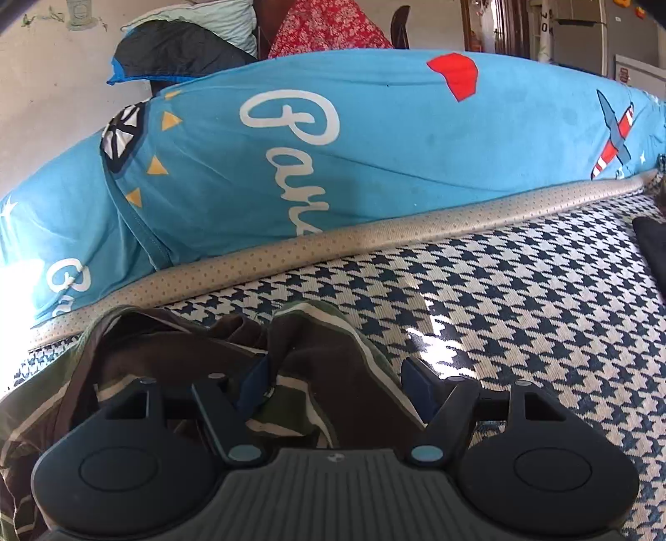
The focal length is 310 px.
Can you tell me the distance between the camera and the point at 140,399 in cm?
7.0

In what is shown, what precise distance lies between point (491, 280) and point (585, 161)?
280 mm

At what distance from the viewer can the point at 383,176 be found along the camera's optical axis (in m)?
0.271

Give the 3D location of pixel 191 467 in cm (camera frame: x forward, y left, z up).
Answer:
(5.2, 3.0, -3.7)

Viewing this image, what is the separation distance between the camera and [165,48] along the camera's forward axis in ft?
2.214

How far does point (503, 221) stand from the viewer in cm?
26.8

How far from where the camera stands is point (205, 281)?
0.852 feet

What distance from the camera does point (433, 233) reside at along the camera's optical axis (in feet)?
0.871

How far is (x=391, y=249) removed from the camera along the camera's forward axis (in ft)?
0.881

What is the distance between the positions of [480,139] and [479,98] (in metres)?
0.045

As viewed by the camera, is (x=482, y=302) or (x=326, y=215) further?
(x=326, y=215)

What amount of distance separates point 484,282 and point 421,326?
0.223 feet

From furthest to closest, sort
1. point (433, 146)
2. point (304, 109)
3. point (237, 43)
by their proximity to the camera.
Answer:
point (237, 43), point (433, 146), point (304, 109)

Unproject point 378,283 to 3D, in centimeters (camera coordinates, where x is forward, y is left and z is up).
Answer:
(23.8, -3.4, 0.4)

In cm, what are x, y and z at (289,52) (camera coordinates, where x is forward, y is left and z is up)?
(83.6, 15.7, 81.8)

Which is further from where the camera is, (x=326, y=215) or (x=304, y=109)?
(x=326, y=215)

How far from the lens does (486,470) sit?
0.050 meters

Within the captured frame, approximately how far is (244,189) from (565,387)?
292 mm

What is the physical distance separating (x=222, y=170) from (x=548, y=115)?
1.208ft

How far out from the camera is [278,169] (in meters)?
0.253

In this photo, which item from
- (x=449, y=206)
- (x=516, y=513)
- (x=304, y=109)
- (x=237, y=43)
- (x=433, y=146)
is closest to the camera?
(x=516, y=513)

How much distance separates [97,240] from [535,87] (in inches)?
20.03

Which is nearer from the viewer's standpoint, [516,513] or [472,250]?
[516,513]
